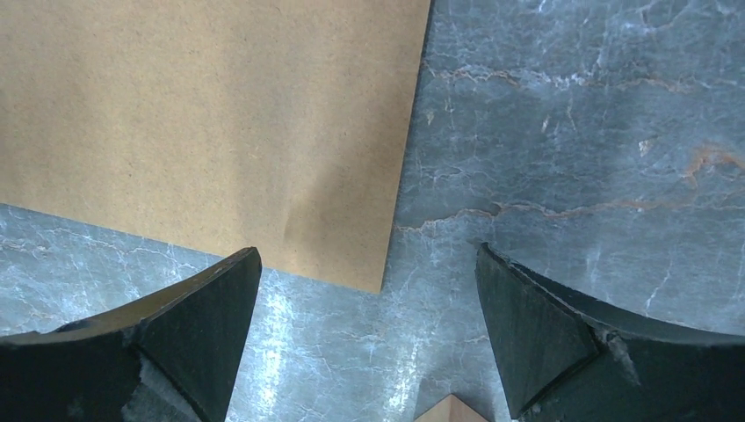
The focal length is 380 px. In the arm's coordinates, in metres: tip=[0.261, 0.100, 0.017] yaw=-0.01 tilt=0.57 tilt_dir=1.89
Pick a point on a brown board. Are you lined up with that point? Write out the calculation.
Brown board: pixel (206, 116)
Spot straight below the gripper: (372, 243)
Error right in the image ≈ -0.069 m
Error up in the image ≈ 0.050 m
Image right, in the arm's axes = (cos(yaw), sin(yaw)) = (cos(-0.01), sin(-0.01)) = (1.000, -0.010)
Image up, in the arm's axes = (-sin(yaw), cos(yaw)) = (0.010, 1.000)
Move = error right · image right + error up · image up = -0.069 · (1.000, -0.010) + 0.050 · (0.010, 1.000) = (-0.069, 0.051) m
Goal = tip + move = (0.261, 0.100) + (-0.069, 0.051) = (0.192, 0.151) m
Length of the move = √((-0.069)² + 0.051²) = 0.086 m
Lined up (within 0.02 m)? 0.086 ≥ 0.02, so no
